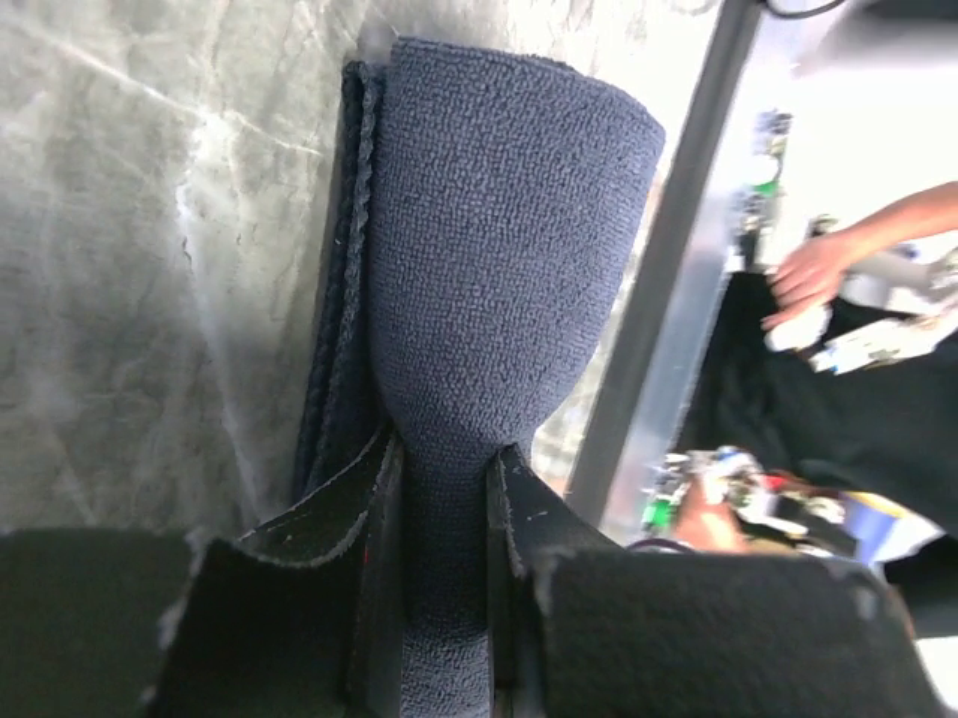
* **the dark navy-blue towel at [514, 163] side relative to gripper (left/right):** right
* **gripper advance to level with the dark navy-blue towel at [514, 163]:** 0.8 in
